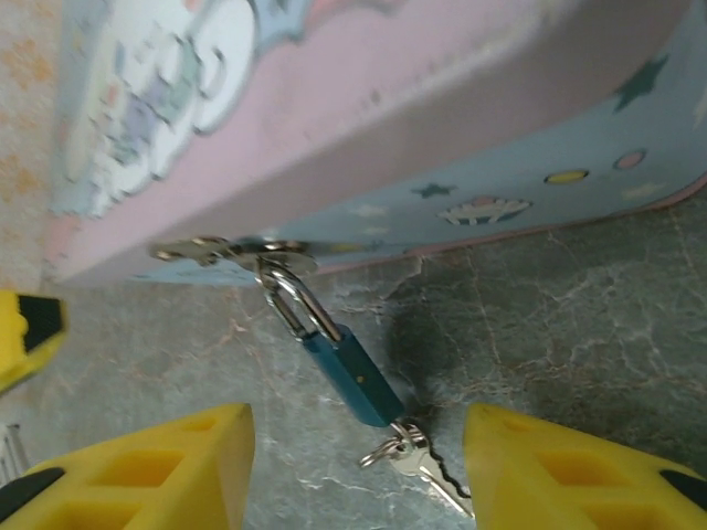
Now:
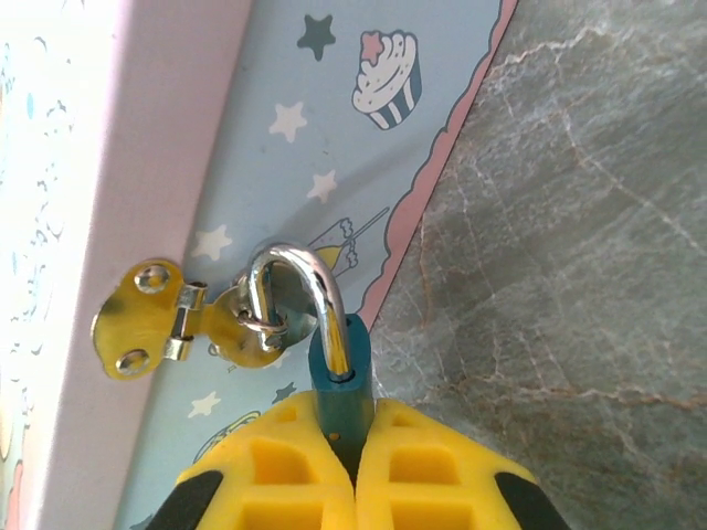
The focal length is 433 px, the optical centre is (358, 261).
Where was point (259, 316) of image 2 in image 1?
moved
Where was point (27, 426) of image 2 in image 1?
moved
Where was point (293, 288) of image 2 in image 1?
moved
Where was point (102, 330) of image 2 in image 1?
moved
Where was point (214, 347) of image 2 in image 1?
moved
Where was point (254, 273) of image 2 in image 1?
moved
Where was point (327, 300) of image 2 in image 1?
moved
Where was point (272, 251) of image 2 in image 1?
moved
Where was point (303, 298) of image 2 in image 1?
moved
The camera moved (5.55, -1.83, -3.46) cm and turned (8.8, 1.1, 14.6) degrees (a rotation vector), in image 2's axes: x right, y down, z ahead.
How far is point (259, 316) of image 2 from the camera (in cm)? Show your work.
In image 1: it moved, so can't triangulate
Depth by eye ≈ 7.6 cm
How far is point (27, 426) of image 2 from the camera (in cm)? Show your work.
In image 1: it moved, so can't triangulate
Depth by eye ≈ 8.1 cm
